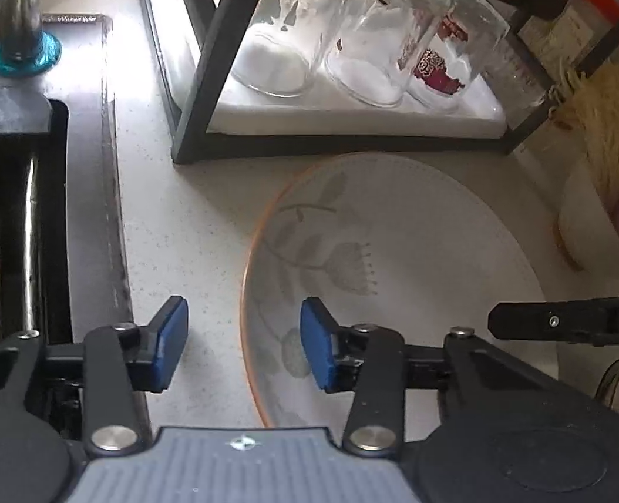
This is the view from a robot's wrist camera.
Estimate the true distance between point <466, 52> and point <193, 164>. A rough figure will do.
22 cm
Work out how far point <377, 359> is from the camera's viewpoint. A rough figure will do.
9 cm
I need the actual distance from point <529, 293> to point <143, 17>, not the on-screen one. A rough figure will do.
29 cm
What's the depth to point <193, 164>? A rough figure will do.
21 cm
